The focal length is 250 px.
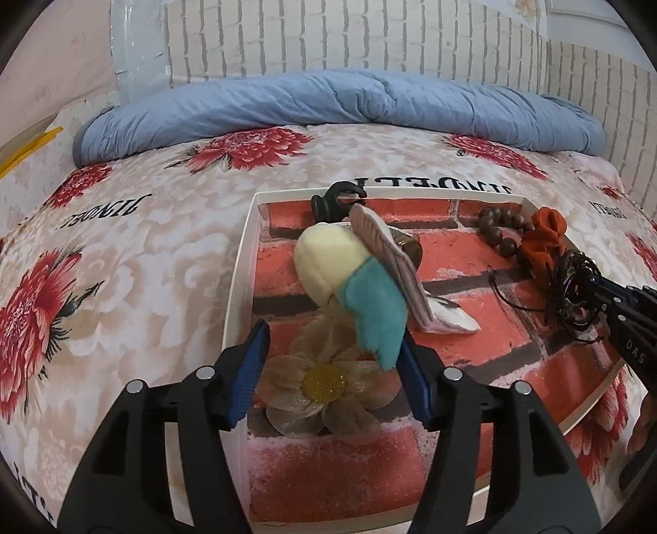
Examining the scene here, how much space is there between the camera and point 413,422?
0.353 ft

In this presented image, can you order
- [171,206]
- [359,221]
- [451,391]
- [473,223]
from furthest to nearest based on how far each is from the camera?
1. [171,206]
2. [473,223]
3. [359,221]
4. [451,391]

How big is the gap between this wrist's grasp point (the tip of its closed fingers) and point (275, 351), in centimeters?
3.7

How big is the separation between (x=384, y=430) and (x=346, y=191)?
0.569 ft

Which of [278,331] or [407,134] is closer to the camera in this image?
[278,331]

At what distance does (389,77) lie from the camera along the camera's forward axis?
1.854ft

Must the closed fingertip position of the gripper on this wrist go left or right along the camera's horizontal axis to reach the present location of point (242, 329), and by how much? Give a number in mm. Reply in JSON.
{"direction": "left", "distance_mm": 49}

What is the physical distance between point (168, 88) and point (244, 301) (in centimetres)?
113.3

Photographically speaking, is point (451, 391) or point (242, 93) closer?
point (451, 391)

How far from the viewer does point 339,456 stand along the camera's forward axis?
0.10 metres

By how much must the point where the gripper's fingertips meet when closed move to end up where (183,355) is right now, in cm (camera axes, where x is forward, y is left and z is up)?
(0.4, 9.2, -2.5)

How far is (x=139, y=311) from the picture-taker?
159 mm

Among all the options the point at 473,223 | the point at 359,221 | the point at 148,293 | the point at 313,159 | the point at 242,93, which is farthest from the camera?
the point at 242,93

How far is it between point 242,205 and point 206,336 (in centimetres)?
16.5

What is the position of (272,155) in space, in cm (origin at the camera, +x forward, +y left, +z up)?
(39.6, 9.5, 17.9)

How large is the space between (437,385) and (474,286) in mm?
137

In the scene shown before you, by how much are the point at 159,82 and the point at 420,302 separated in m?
1.23

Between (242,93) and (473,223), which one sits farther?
(242,93)

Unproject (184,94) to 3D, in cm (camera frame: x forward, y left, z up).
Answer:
(50.3, 39.8, 46.2)

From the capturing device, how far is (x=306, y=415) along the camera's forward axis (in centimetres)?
10.5

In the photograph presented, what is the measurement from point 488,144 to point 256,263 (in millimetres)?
684

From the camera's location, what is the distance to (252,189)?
0.969 feet

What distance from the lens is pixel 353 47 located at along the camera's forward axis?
0.72 m

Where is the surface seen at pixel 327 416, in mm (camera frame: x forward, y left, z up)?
(106, 0, -74)

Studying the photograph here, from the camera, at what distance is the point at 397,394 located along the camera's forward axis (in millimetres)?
120

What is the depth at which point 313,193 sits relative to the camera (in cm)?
22.3

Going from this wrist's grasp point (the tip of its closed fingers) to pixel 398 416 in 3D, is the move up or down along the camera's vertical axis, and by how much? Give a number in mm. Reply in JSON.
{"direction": "down", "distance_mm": 46}
